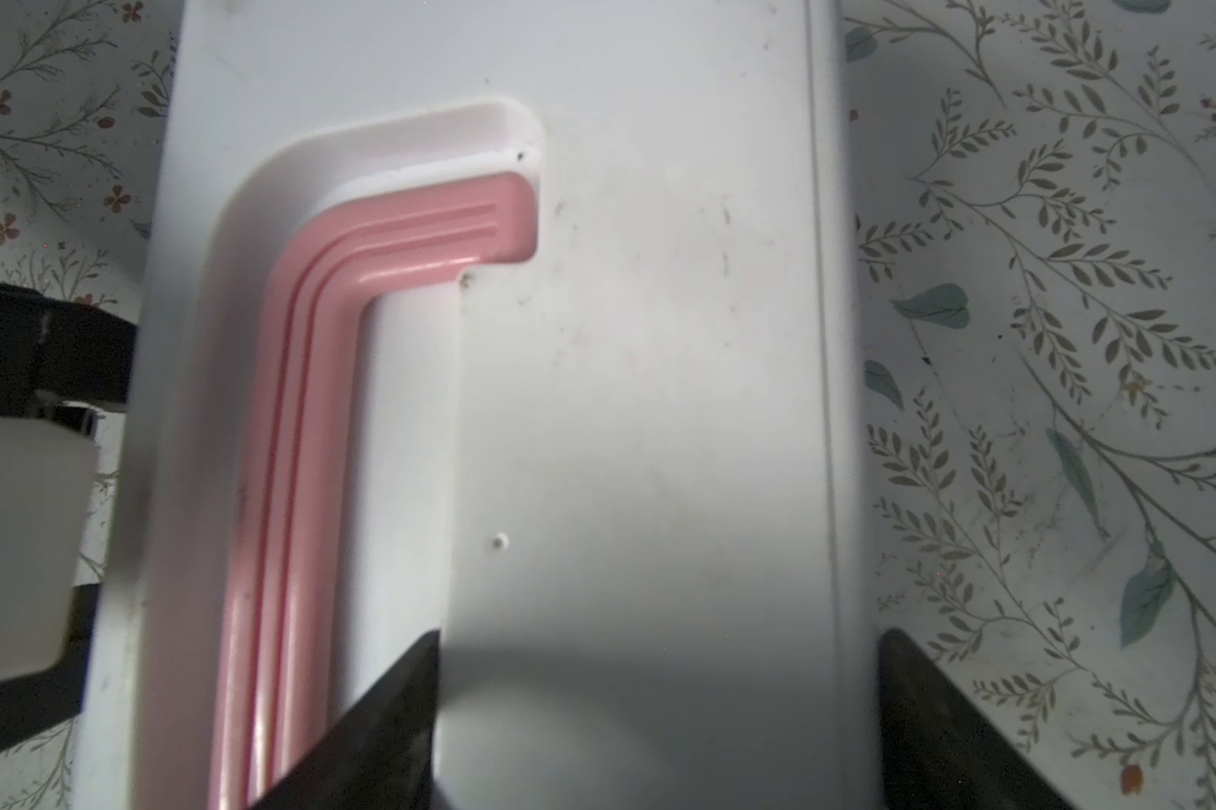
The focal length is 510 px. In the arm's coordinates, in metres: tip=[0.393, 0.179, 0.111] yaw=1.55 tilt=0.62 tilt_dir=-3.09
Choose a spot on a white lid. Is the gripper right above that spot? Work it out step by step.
White lid: at (632, 319)
Where the gripper would land: (658, 662)
Error right in the picture: about -0.004 m
Error up in the picture: about 0.058 m
Picture right, in the arm's axes = (cos(yaw), sin(yaw)) = (cos(1.55), sin(1.55)) = (0.021, 1.000)
Picture up, in the arm's axes = (-sin(yaw), cos(yaw)) = (-1.000, 0.021)
Move = error right * picture right + error up * picture up = -0.004 * (0.021, 1.000) + 0.058 * (-1.000, 0.021) = (-0.058, -0.003) m
New position = tip + move = (0.393, 0.179) + (-0.058, -0.003) = (0.335, 0.176) m
Length of the move = sqrt((-0.058)^2 + (-0.003)^2) = 0.058 m
Lined up (within 0.02 m)? 0.058 >= 0.02, so no
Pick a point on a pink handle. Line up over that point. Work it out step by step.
Pink handle: at (298, 397)
Where the gripper would land: (658, 662)
Error right in the picture: about -0.068 m
Error up in the picture: about 0.046 m
Picture right, in the arm's axes = (cos(yaw), sin(yaw)) = (cos(1.55), sin(1.55)) = (0.021, 1.000)
Picture up, in the arm's axes = (-sin(yaw), cos(yaw)) = (-1.000, 0.021)
Move = error right * picture right + error up * picture up = -0.068 * (0.021, 1.000) + 0.046 * (-1.000, 0.021) = (-0.047, -0.067) m
New position = tip + move = (0.393, 0.179) + (-0.047, -0.067) = (0.346, 0.112) m
Length of the move = sqrt((-0.047)^2 + (-0.067)^2) = 0.082 m
Lined up before moving (within 0.02 m)? 0.082 >= 0.02, so no
